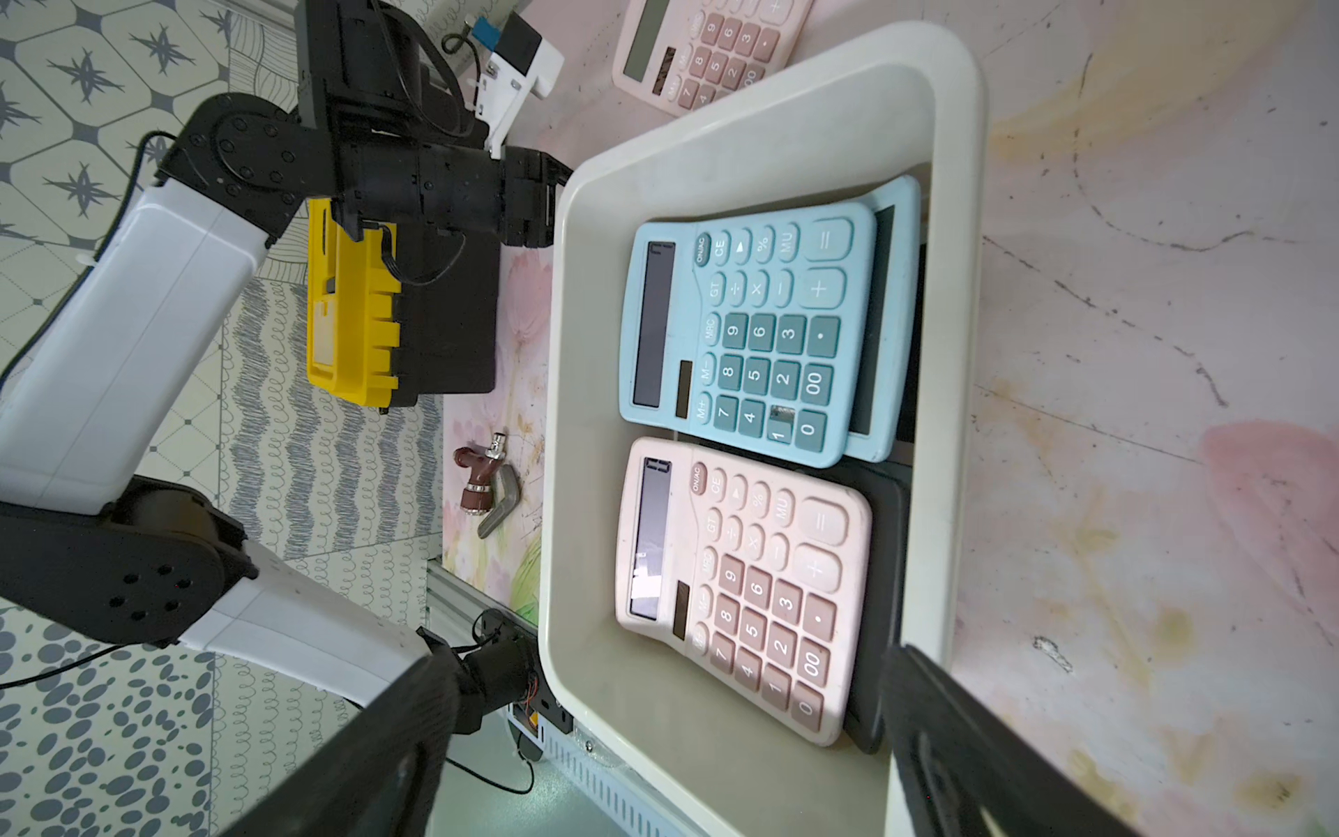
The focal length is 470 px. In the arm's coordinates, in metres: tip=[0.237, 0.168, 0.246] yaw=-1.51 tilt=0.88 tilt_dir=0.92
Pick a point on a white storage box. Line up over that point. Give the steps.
White storage box: pixel (964, 362)
Spot straight below the gripper: (894, 553)
Offset right in the picture ≈ 0.038 m
Offset up in the picture ≈ 0.067 m
Picture right, in the arm's axes = (cos(yaw), sin(yaw)) = (cos(-1.51), sin(-1.51)) = (0.061, -0.998)
Picture up, in the arm's axes = (-sin(yaw), cos(yaw)) = (0.998, 0.061)
Move = offset right × picture right + offset up × picture up = 0.038 × (0.061, -0.998) + 0.067 × (0.998, 0.061) = (0.069, -0.034) m
New position = tip + move = (0.237, 0.168) + (0.069, -0.034) = (0.306, 0.134) m
Distance to move = √(0.069² + (-0.034)²) = 0.077 m
Lined up to begin with (within 0.02 m)? 0.077 ≥ 0.02, so no
